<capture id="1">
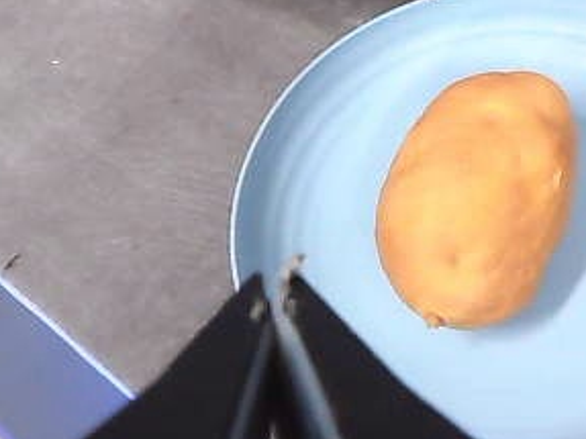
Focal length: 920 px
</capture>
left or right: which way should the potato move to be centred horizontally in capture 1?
left
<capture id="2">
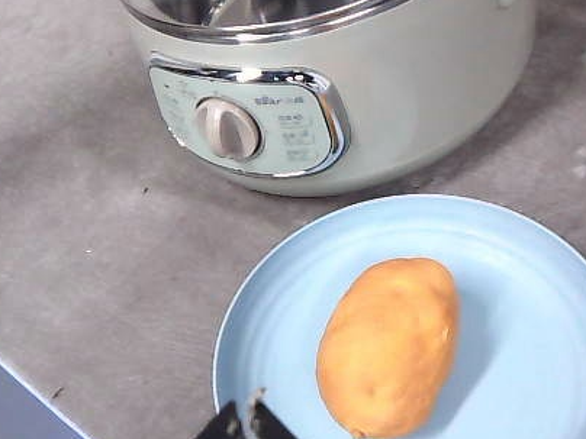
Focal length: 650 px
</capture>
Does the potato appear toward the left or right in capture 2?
right
